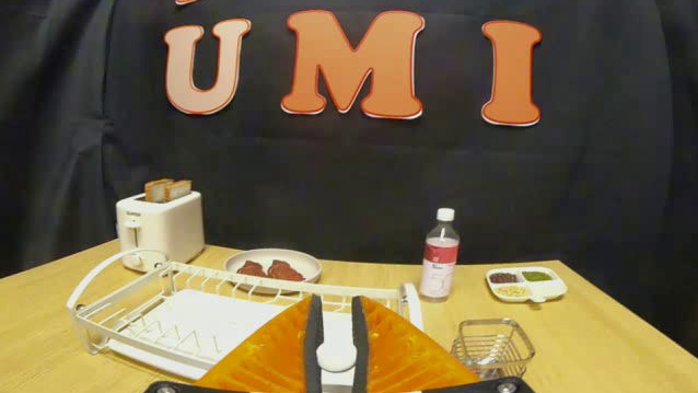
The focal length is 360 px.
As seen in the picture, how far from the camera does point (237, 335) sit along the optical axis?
18.53 inches

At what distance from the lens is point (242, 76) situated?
2.886ft

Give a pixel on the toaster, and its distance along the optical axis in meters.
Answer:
[160, 226], 0.612 meters

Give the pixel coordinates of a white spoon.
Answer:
(336,355)

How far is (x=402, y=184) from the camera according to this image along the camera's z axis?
870mm

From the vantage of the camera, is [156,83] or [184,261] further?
[156,83]

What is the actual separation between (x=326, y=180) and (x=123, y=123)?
2.205 feet

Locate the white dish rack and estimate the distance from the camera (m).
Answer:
[171, 308], 0.513 m

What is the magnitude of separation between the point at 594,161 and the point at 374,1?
75.3cm

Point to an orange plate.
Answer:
(406, 355)

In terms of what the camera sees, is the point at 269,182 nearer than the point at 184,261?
No

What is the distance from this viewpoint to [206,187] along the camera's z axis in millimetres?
960

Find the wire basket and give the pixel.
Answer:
[492,347]

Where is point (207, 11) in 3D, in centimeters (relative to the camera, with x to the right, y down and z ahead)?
(-41.9, -61.2, 85.9)

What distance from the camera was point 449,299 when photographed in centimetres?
63.1

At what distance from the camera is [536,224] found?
0.84 m

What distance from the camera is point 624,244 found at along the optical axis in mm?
789

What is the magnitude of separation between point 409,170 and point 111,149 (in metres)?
0.90

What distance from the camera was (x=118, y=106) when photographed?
35.96 inches

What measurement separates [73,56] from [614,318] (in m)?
1.50

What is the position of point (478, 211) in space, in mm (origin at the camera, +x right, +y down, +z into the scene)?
(322, 50, 856)

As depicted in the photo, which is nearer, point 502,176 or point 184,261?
point 184,261
